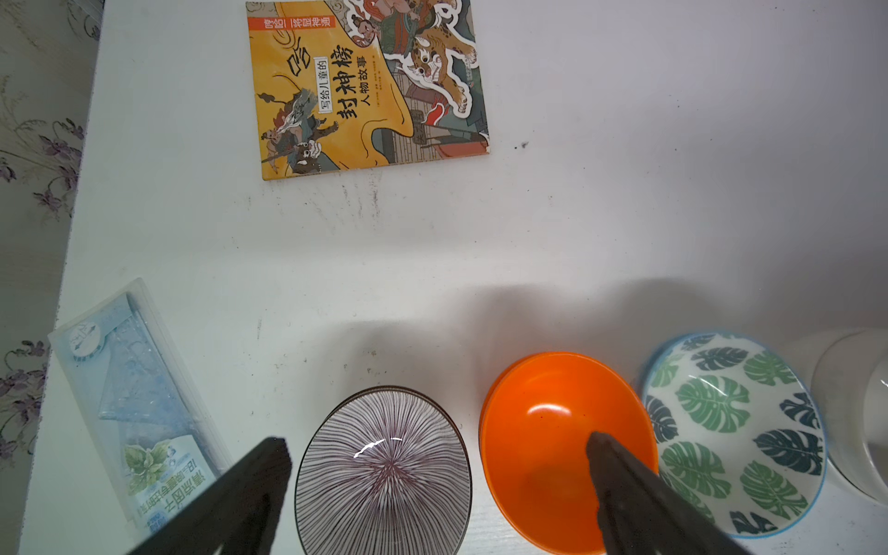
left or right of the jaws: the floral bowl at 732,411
right
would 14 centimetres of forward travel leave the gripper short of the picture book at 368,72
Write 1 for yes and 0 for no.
1
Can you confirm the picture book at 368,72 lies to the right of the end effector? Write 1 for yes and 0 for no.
0
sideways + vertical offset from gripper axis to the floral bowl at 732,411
right 23.4 centimetres, down 11.5 centimetres
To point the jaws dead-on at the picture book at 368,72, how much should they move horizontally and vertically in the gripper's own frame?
left 7.2 centimetres, up 11.6 centimetres
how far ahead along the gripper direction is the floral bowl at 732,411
11.2 centimetres
